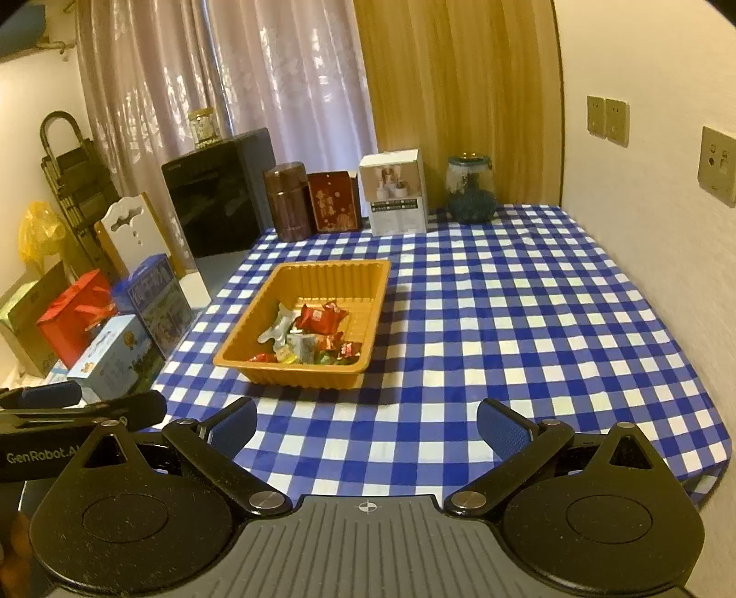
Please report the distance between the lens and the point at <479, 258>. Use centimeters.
68.0 cm

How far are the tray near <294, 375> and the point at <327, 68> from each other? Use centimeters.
157.2 cm

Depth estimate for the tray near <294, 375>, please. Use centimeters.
44.2 cm

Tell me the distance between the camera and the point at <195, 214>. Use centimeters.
105.6 cm

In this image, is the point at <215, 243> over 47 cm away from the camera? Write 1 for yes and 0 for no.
1

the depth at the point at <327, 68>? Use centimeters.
133.7 cm

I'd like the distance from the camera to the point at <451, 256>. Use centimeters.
70.0 cm

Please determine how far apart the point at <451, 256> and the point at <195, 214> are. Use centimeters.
88.5 cm

